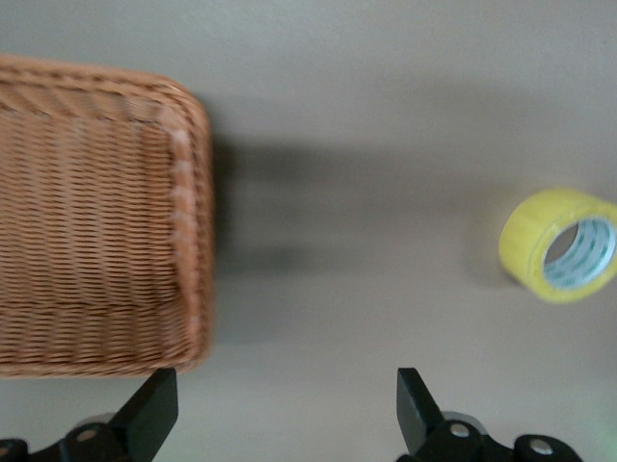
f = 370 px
How far above or below the gripper's pointing line does the tape sit in the in-hand camera in millimetres?
Answer: up: 36
What is the fingertip distance to the brown basket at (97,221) in millimetres? Just the number.
Answer: 246
How far should the end effector advance along its axis to be level with the tape in millimetres? Just the number.
Answer: 198
Sideways move to line up with the tape, please. Answer in millimetres.
Answer: right: 219
